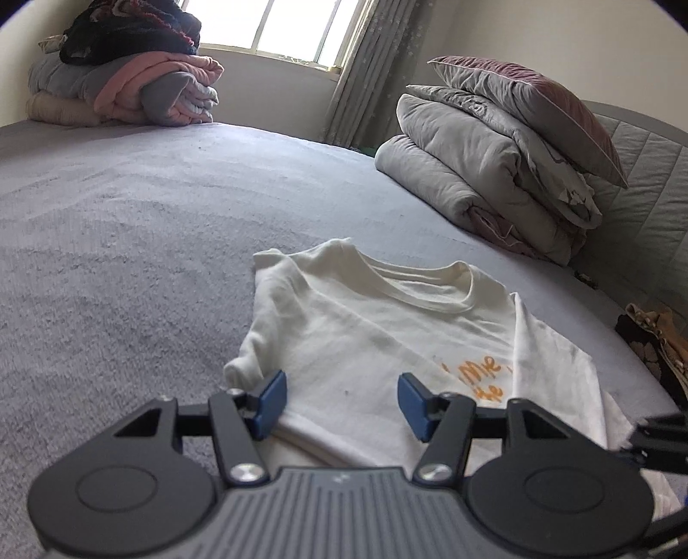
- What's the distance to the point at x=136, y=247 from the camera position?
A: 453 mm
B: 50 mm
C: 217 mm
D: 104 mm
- C
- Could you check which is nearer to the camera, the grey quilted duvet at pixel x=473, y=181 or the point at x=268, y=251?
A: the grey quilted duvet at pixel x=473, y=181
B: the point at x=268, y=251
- B
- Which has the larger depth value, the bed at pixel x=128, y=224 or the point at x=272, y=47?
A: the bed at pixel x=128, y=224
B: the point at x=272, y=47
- B
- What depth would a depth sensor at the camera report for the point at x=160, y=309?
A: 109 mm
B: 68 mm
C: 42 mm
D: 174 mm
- D
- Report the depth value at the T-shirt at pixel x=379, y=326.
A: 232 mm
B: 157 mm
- A
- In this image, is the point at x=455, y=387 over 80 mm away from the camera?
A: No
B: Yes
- B
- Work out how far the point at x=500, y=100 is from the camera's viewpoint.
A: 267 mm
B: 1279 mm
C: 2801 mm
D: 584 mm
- D
